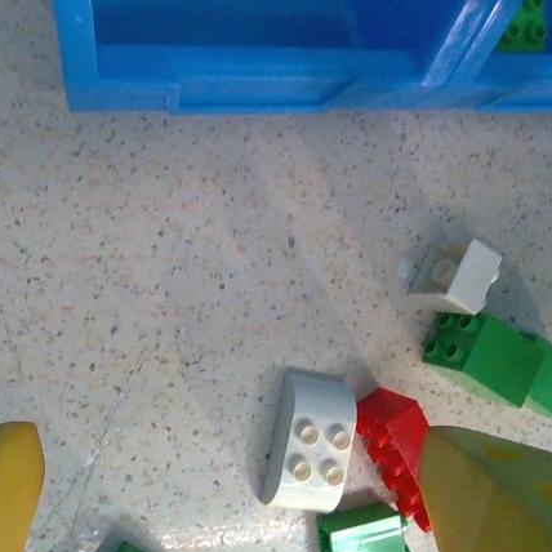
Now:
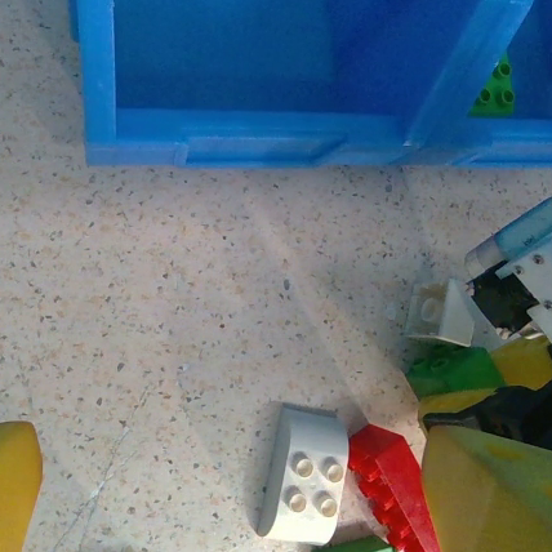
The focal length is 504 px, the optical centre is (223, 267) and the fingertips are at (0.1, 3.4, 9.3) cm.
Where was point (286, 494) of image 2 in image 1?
[290, 462]
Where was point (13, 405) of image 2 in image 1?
[1, 372]
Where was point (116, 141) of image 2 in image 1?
[99, 82]
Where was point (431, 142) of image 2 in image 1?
[452, 82]
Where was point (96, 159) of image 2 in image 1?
[77, 104]
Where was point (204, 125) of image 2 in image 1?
[197, 64]
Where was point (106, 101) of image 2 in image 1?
[84, 36]
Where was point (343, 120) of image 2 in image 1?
[354, 57]
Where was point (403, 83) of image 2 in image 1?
[421, 15]
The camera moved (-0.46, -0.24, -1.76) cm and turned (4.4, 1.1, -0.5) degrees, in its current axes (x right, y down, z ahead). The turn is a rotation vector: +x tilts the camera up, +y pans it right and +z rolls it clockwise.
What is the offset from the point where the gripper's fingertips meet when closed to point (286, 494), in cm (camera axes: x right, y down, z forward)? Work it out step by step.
In image 1: (290, 462)
Lens distortion: small, but the shift is too small to rely on once the turn is undone
Depth: about 23.5 cm
Right of the camera = (x - centre x) * depth / focal length = (286 - 223) * 23.5 / 504 = 2.9 cm
Down from the camera = (y - centre y) * depth / focal length = (494 - 267) * 23.5 / 504 = 10.6 cm
From the fingertips = (right, down, depth) - fingertips = (2.9, 10.6, 23.5) - (0.1, 3.4, 9.3) = (2.8, 7.2, 14.2) cm
Is that point where the fingertips would close? no
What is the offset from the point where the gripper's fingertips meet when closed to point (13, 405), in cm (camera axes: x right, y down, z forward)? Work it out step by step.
In image 1: (1, 372)
Lens distortion: small
With the camera's turn undone = (1, 372) rotated by (-4.4, -1.1, 0.5) degrees = (-16, 412)
Parallax in x = -16 - 13 = -29 px
Pixels from centre = -16 - 223 = -239 px
Depth = (focal length * move right - pixels from centre * move ahead) / parallax = (504 * (-0.46) - (-239) * (-1.76)) / (-29) = (-231.84 - 420.64) / (-29) = -652.48 / (-29) = 22.5 cm
Right of the camera = (x - centre x) * depth / focal length = (13 - 223) * 22.5 / 504 = -9.4 cm
Down from the camera = (y - centre y) * depth / focal length = (405 - 267) * 22.5 / 504 = 6.2 cm
From the fingertips = (right, down, depth) - fingertips = (-9.4, 6.2, 22.5) - (0.1, 3.4, 9.3) = (-9.5, 2.8, 13.2) cm
Is that point where the fingertips would close? no
